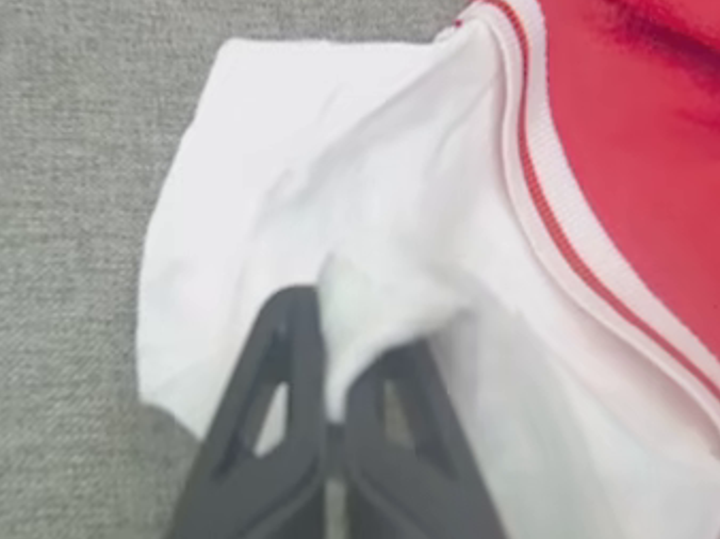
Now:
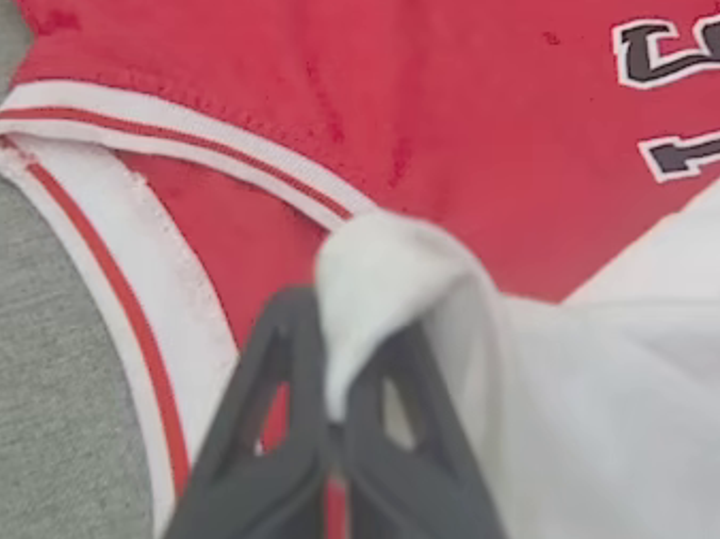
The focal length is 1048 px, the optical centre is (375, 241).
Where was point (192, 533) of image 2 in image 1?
on the gripper
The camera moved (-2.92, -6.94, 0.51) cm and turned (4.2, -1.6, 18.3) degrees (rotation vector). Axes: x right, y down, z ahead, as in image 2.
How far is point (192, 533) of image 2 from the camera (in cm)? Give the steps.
In image 1: it moves with the camera, so can't triangulate
Estimated depth ≈ 7.3 cm
